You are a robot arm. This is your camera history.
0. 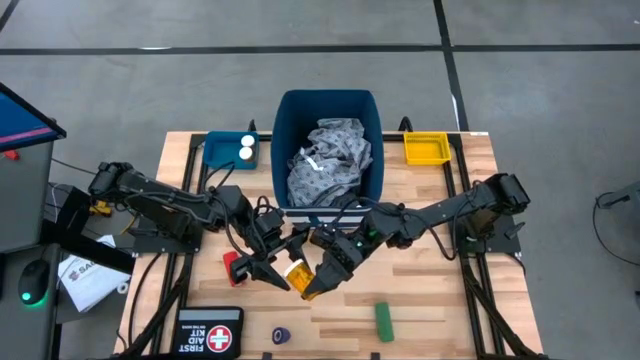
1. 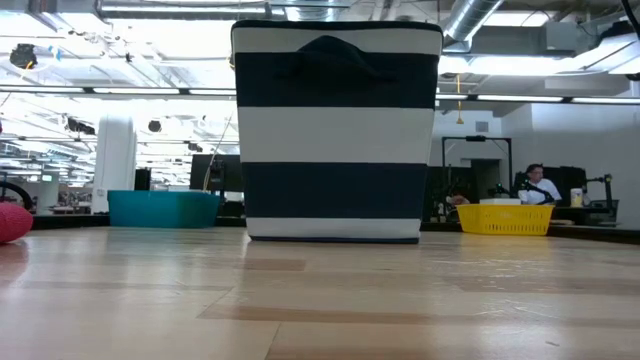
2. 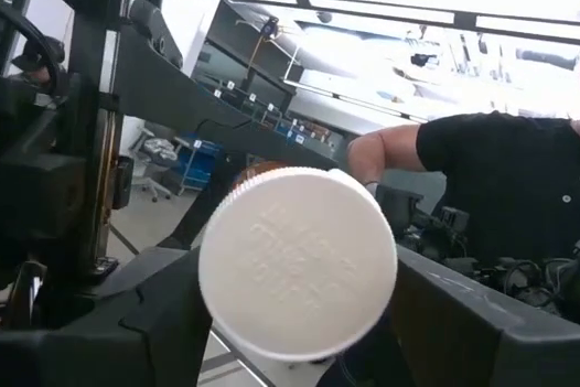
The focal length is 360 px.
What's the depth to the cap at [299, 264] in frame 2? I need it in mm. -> 90 mm
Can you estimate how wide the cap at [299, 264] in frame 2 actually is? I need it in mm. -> 50 mm
